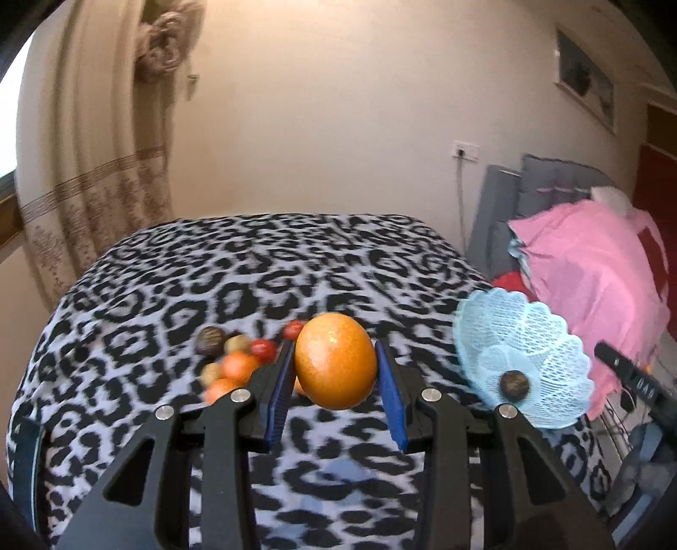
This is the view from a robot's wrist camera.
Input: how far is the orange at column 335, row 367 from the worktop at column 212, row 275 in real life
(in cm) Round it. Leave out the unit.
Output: 33
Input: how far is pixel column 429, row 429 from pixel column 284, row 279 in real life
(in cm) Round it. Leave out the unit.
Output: 33
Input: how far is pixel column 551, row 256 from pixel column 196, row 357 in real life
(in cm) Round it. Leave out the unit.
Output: 134
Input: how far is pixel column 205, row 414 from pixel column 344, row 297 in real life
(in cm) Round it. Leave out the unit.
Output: 29
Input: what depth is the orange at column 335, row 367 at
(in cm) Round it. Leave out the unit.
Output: 10
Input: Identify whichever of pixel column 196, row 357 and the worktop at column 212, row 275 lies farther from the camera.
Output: worktop at column 212, row 275
